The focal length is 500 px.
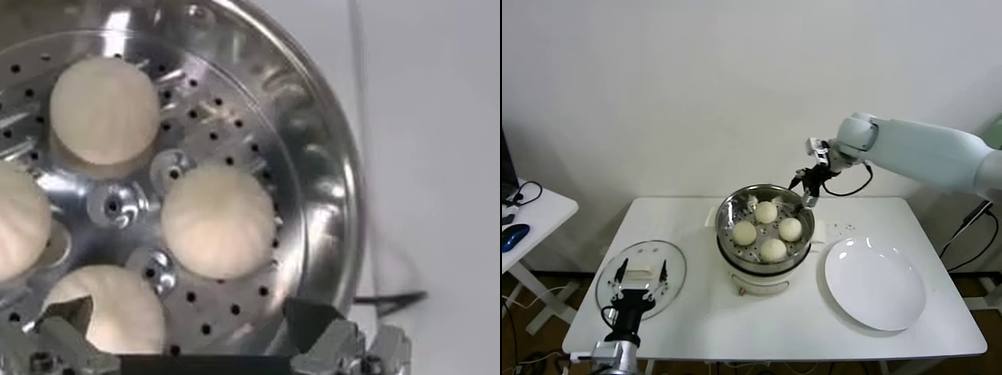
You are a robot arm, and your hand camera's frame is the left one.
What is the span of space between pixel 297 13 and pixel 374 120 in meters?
0.173

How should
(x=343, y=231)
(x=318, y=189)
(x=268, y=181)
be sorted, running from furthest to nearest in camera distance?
(x=268, y=181) → (x=318, y=189) → (x=343, y=231)

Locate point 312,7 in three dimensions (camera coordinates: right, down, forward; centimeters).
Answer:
(7.9, -23.7, 68.1)

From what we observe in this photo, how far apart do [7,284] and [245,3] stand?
24.1 cm

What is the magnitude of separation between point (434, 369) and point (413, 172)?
213 millimetres

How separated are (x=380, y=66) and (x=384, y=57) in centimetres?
1.5

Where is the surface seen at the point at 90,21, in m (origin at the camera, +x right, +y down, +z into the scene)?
(-0.121, -0.126, 0.367)

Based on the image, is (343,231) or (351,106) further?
(351,106)

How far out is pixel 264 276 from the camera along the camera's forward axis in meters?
0.354

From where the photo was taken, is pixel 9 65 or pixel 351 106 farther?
pixel 351 106

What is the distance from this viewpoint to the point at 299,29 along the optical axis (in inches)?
25.92

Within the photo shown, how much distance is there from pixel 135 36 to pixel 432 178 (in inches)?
15.48

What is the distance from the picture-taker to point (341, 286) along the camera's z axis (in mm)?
293

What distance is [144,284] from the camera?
31.2 centimetres

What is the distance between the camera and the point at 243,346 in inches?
13.14

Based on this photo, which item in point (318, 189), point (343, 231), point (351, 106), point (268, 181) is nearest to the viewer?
point (343, 231)

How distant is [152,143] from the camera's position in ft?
1.195

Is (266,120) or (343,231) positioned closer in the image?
(343,231)

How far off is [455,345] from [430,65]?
0.346 meters

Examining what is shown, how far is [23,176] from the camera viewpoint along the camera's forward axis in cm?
28.9

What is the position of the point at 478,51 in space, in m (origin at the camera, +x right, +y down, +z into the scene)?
(0.296, -0.180, 0.720)

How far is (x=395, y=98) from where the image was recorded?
641 millimetres

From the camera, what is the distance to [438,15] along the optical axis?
72.2cm
